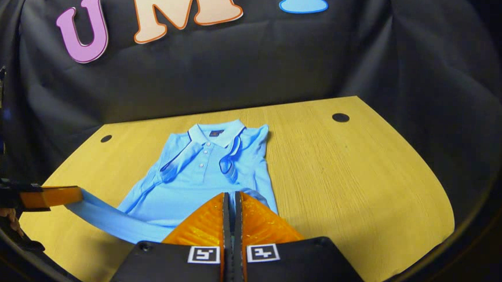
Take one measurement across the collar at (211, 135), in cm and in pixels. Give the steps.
Actual size ≈ 14.8 cm
Endpoints: (190, 138), (240, 133)
Size in the image = √((240 − 190)² + (138 − 133)²) = 50 px
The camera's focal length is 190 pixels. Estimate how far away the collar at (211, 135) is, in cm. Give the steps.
Distance from the camera = focal length × actual size ÷ size in the image = 190 × 14.8 ÷ 50 = 56.2 cm
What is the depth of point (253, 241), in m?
0.075
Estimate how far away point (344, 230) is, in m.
0.205
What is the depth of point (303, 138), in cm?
45.4
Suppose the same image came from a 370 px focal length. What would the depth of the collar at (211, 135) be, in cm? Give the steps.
Distance from the camera = focal length × actual size ÷ size in the image = 370 × 14.8 ÷ 50 = 109.5 cm
